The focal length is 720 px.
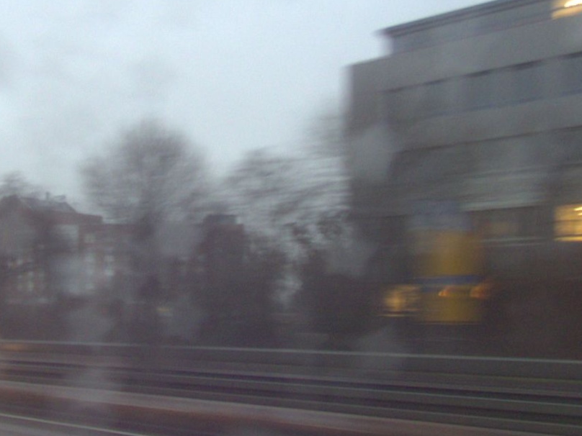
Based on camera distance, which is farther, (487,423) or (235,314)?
(235,314)

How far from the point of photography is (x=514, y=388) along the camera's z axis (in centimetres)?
826

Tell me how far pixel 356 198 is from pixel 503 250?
5977 mm

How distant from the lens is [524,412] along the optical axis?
7963 millimetres

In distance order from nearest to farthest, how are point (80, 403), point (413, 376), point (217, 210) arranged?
point (413, 376), point (80, 403), point (217, 210)

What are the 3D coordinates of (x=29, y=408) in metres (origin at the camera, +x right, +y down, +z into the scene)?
(-4.33, 3.09, 11.33)

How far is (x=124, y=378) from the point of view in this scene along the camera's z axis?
1066 centimetres

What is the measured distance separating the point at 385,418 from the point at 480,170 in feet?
79.2

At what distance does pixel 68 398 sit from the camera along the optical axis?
13289 mm

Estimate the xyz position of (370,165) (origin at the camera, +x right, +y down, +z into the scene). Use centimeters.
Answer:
(316, -208, 3181)

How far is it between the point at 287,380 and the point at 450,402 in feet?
8.56

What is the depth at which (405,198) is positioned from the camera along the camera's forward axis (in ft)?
108

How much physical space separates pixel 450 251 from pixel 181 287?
1565cm

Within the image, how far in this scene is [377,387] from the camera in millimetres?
9536

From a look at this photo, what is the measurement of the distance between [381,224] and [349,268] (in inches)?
171

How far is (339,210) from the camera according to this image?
32273 millimetres

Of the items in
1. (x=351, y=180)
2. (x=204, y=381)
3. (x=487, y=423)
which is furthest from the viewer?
(x=351, y=180)

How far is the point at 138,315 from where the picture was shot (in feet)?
116

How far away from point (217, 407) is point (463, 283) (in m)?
16.7

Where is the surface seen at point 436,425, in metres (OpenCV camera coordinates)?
(1.59, 2.25, 8.32)

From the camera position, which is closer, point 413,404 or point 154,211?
point 413,404

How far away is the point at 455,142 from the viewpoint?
32917mm

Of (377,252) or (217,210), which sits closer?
(377,252)
